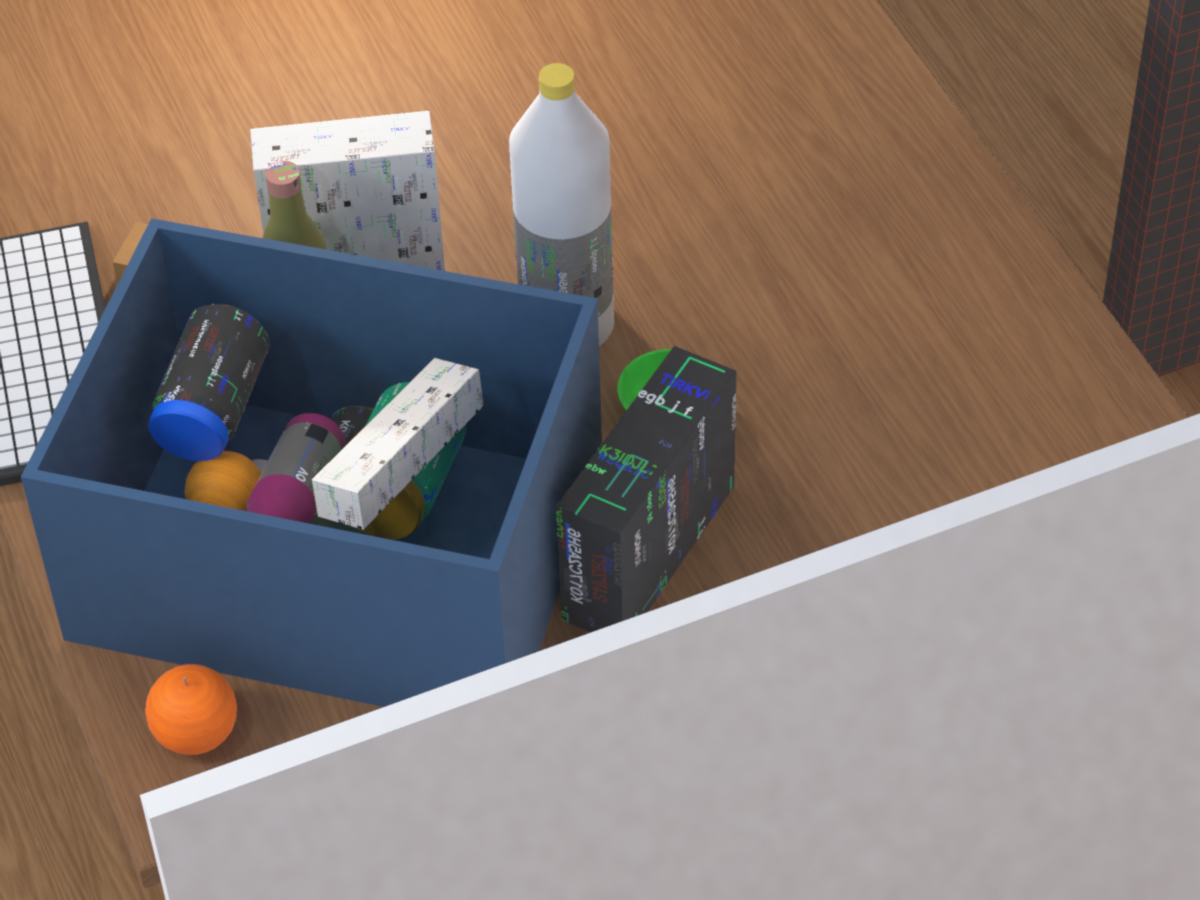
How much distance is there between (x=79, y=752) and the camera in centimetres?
363.5

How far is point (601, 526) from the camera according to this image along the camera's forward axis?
8.063ft

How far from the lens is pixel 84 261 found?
285.6cm

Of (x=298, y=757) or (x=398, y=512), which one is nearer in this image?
(x=298, y=757)

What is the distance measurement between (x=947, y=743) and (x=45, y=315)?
0.989 metres

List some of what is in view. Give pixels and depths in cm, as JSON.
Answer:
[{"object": "bottle", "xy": [563, 196], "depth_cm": 262.9}, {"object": "box", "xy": [647, 492], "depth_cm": 247.7}]

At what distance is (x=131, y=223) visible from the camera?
2.911m

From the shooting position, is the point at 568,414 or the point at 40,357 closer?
the point at 568,414

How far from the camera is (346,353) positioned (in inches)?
104.69

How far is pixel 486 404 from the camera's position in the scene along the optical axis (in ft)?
8.733

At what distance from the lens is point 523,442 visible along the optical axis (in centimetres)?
268.9

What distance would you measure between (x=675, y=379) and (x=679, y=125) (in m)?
0.501

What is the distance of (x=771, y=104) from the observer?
3000 millimetres

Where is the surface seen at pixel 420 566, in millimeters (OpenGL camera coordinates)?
(-141, -92, -2369)

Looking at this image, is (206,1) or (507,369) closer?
(507,369)

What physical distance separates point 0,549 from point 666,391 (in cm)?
154.1

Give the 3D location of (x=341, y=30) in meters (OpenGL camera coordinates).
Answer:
(-0.265, 0.430, -3.084)

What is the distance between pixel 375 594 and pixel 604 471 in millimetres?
223
